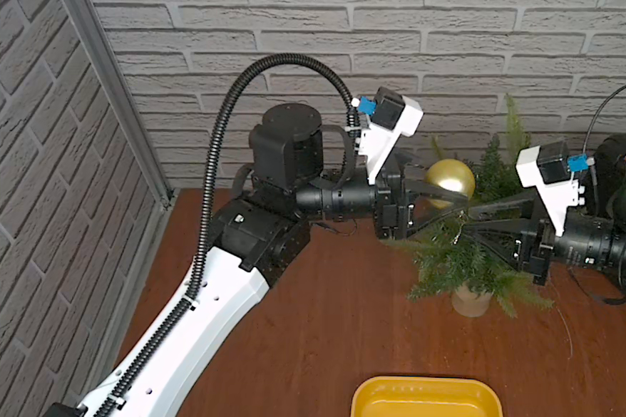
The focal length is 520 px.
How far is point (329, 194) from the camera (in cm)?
54.3
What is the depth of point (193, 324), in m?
0.453
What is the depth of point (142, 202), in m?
1.197
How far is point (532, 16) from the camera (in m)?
0.943
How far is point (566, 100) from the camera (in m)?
1.078
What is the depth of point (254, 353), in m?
0.964
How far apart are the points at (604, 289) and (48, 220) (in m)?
1.036
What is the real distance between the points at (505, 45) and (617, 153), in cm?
29.3
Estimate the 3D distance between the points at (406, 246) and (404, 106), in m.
0.396
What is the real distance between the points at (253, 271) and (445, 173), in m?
0.239
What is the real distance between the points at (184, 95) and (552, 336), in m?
0.886
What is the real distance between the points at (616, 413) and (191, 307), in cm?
76.7
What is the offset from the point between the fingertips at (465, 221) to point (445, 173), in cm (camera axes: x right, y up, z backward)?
-2.6, 5.2, 2.3
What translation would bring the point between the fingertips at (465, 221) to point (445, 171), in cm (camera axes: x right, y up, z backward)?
-2.7, 5.5, 2.4
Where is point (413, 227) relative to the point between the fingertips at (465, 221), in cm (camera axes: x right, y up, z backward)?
-6.3, -0.9, 4.9
